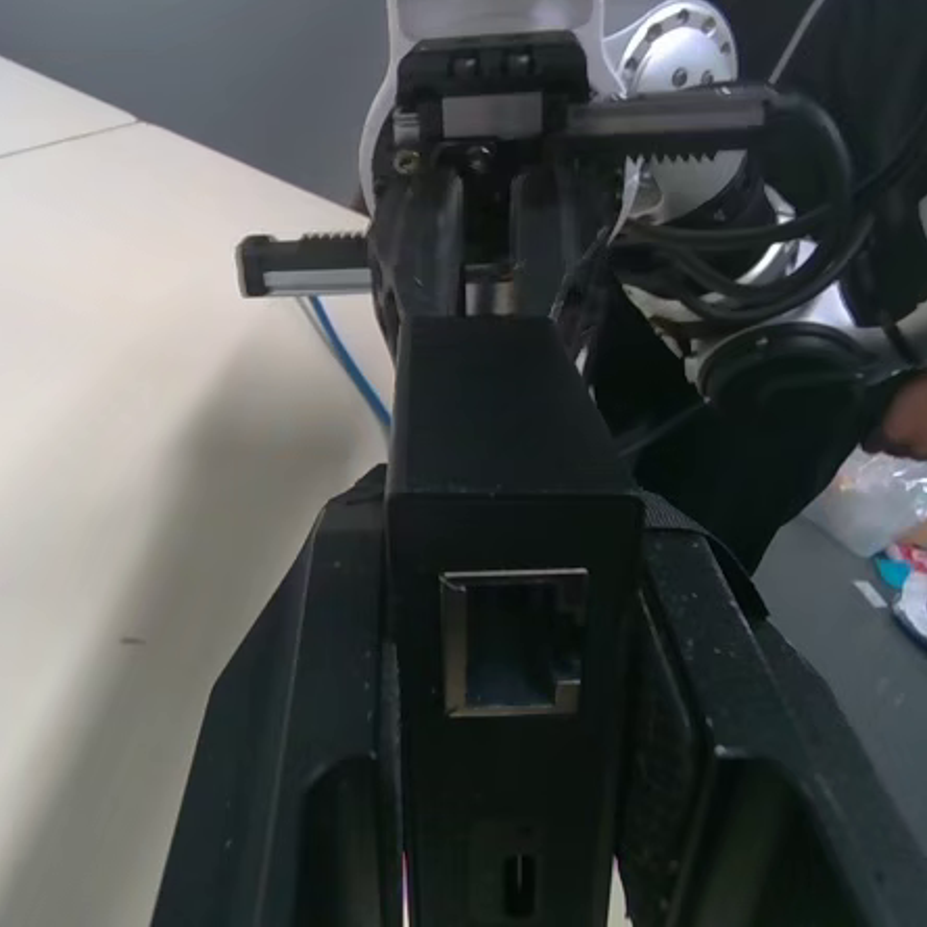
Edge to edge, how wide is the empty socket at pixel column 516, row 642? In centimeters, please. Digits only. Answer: 1.1
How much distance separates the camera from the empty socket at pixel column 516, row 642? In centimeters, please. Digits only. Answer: 6.7
